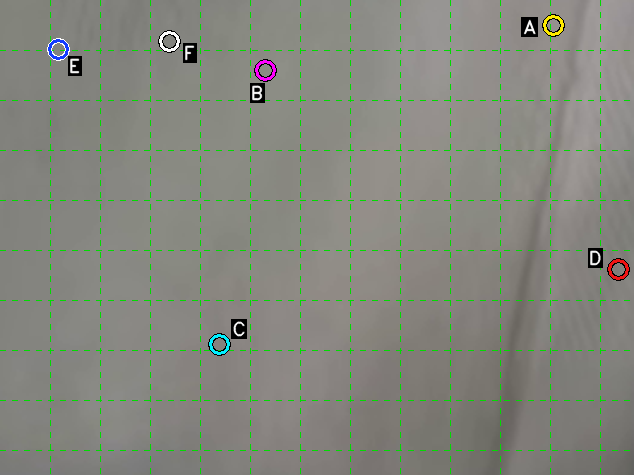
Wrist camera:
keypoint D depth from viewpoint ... 0.20 meters
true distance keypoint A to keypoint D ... 0.03 meters
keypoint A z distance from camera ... 0.20 meters
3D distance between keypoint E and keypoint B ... 0.03 meters
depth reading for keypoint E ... 0.20 meters
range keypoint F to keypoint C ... 0.04 meters
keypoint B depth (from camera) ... 0.20 meters
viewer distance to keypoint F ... 0.20 meters
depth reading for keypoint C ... 0.21 meters
